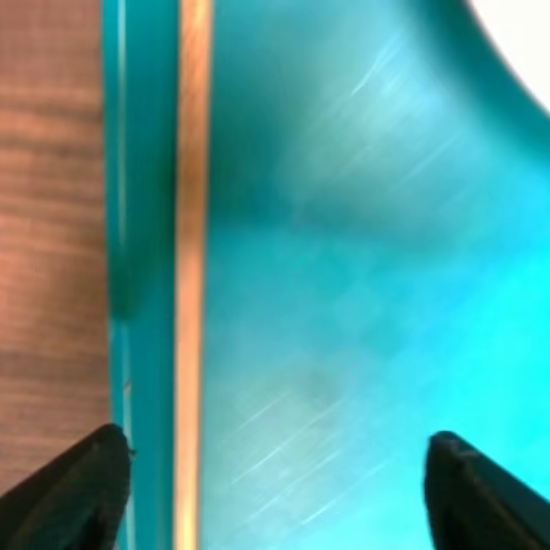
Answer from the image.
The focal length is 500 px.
Figure out if the end effector must move up or down in its own image frame to point at the wooden chopstick at (193, 229).
Answer:
To aim directly at the wooden chopstick at (193, 229), the end effector must shift, in its own camera frame, up.
Give the along-axis distance from the fingertip plane to the wooden chopstick at (193, 229).
Answer:
Measured along the approach axis, the fingertips are short of the wooden chopstick at (193, 229) by 5.2 centimetres.
Tell me whether the wooden chopstick at (193, 229) is left or right of the end effector.
Answer:
Relative to the end effector, the wooden chopstick at (193, 229) falls on the left.
